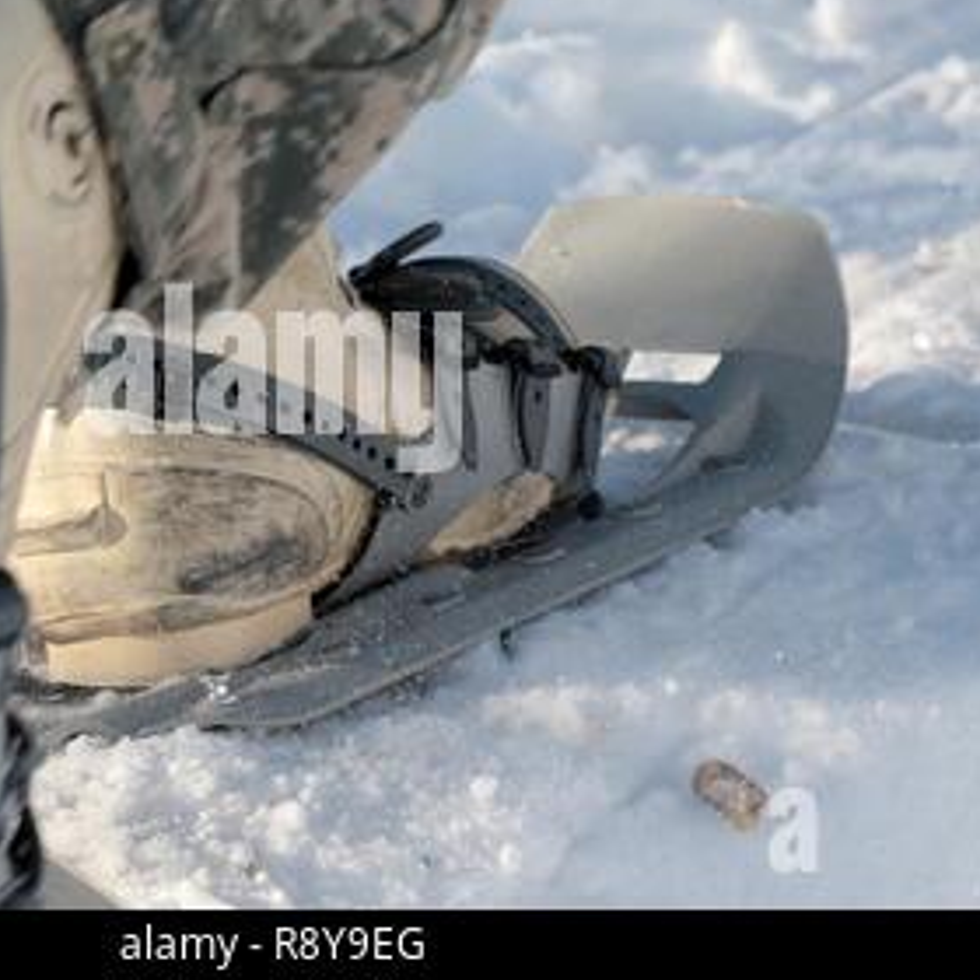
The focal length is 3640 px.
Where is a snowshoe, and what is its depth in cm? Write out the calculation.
Location: (509, 411)
Edge pixels: (47, 740), (824, 243)
Size in pixels = √((824 - 47)² + (740 - 243)²) = 922 px
Real size ≈ 42.5 cm
Depth = focal length · real size / size in pixels = 3640 · 42.5 / 922 = 167.8 cm
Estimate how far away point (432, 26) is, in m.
1.251
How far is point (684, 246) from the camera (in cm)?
185.5
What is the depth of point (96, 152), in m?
1.142
